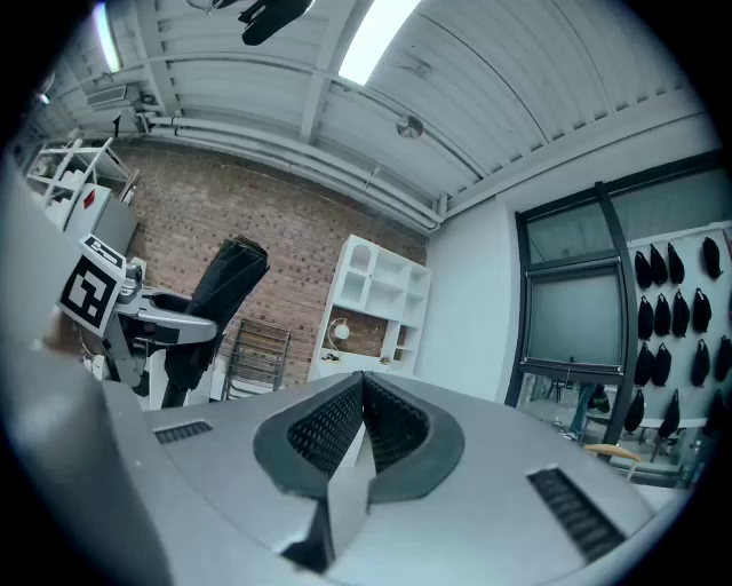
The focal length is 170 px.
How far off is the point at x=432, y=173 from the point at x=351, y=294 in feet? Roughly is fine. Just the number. 5
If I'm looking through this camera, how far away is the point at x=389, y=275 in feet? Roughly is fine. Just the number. 6
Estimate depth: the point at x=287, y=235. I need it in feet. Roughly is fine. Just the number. 5
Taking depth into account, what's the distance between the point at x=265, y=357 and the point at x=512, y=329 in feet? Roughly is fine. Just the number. 7
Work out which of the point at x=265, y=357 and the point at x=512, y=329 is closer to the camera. point at x=512, y=329
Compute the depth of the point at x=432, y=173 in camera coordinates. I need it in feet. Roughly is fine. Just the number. 5
